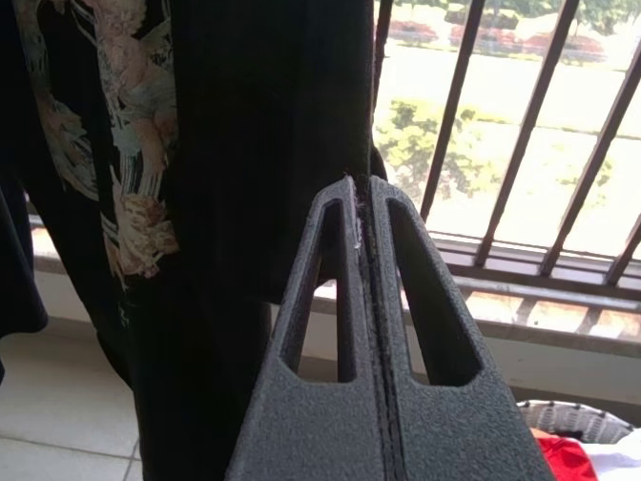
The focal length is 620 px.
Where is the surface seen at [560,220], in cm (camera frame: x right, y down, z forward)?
(43.0, -3.6, 112.3)

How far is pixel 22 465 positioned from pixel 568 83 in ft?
3.845

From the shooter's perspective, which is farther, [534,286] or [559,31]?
[534,286]

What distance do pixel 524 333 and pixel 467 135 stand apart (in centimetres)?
39.3

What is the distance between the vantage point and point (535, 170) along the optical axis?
1.074 m

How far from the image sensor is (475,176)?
3.609 ft

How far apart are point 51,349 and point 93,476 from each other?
0.310 m

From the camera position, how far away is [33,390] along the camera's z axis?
126.1 cm

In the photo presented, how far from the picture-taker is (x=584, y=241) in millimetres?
1185

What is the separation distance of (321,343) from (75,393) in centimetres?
51.8

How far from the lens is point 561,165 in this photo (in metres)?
1.061

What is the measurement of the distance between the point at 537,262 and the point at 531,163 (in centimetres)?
21.7

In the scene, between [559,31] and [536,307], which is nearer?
[559,31]

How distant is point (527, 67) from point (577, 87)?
0.290 ft

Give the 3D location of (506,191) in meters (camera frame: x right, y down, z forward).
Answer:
(0.317, -0.086, 1.068)

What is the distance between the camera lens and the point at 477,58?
0.941m

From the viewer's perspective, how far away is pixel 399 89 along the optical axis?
99.4cm

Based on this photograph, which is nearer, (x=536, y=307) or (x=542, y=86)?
(x=542, y=86)

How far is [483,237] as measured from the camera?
119.3cm

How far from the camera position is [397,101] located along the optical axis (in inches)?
39.72

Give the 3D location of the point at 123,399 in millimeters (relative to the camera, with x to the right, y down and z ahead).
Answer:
(-404, 324, 1266)
